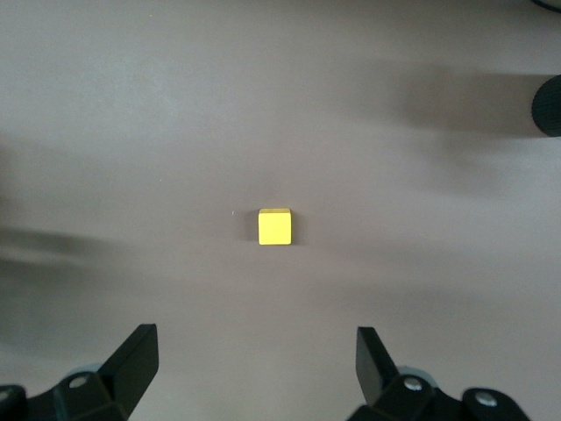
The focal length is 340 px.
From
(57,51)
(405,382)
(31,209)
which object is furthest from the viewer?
(31,209)

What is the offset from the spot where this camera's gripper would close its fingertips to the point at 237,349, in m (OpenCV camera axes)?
(-0.072, 0.189, 0.448)

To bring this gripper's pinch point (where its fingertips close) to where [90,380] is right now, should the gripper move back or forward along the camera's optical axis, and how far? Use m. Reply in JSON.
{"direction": "back", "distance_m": 0.056}

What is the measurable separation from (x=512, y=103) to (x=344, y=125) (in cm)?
26.9

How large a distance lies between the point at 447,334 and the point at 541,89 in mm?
430

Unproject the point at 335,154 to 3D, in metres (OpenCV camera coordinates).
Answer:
(0.086, -0.093, 0.553)

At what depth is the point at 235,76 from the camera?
53.4cm

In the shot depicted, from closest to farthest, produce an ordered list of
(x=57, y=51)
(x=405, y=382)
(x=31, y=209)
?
(x=405, y=382) < (x=57, y=51) < (x=31, y=209)

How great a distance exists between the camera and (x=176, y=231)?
1.893 feet

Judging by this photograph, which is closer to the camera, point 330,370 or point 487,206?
point 487,206

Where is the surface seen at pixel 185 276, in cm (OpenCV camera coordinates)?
(-17.0, 11.3, 59.0)

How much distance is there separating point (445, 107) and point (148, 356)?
55.6 centimetres

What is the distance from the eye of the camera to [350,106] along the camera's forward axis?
1.772 ft

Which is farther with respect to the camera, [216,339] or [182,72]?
[216,339]

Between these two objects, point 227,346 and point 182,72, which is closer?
point 182,72

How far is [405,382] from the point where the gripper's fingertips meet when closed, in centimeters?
7.7

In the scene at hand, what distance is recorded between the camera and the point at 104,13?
0.52 meters

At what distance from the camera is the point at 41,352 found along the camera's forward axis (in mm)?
617

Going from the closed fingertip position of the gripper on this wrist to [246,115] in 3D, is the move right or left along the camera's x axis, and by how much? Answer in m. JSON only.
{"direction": "left", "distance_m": 0.047}

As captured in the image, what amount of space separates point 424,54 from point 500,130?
0.17m

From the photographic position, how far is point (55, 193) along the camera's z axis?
56.9 centimetres

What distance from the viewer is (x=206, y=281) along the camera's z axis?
59.1 centimetres

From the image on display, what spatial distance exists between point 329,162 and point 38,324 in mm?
595

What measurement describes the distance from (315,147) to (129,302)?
42.2 centimetres

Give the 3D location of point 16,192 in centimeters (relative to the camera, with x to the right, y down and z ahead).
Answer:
(-45.2, -3.3, 56.9)

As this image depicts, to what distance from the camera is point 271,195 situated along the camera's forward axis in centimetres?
56.5

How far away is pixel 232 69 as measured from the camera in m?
0.53
